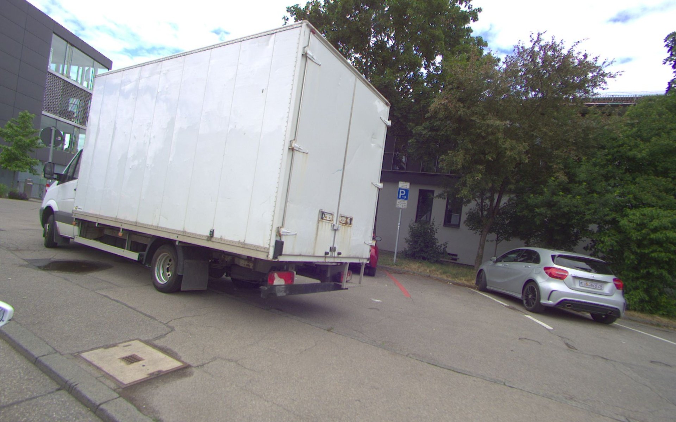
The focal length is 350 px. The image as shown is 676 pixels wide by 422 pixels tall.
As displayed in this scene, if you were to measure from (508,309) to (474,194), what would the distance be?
21.1ft

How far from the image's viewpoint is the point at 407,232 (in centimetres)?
1891

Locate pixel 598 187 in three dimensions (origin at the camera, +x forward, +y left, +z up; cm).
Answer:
(1013, -756, 91)

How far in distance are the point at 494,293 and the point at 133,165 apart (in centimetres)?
994

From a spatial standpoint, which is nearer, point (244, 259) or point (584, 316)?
point (244, 259)

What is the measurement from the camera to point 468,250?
17491 mm

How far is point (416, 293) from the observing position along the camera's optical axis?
7.98 metres

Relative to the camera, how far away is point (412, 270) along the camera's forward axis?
12.5 metres

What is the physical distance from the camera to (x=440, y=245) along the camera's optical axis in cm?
1809

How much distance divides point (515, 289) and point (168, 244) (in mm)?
7657

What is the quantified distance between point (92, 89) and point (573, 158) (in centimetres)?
1206

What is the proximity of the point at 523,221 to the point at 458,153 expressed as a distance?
15.5 ft

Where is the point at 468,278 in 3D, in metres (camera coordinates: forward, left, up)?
(12.50, -4.65, -2.01)

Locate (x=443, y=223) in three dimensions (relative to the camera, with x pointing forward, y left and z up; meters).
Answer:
(18.10, -5.40, -0.14)

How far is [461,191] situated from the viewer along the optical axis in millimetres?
11256

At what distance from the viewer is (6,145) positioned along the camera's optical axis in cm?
2414

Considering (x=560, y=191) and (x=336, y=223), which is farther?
(x=560, y=191)

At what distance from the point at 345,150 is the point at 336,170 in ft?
1.07

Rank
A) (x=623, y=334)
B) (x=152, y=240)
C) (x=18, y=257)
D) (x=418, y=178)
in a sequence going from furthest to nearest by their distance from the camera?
(x=418, y=178), (x=623, y=334), (x=18, y=257), (x=152, y=240)

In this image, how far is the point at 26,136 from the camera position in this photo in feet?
72.6

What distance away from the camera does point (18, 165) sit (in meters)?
21.6

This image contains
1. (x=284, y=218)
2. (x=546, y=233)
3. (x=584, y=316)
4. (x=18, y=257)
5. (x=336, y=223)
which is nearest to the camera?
(x=284, y=218)

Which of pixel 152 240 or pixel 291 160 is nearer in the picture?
pixel 291 160
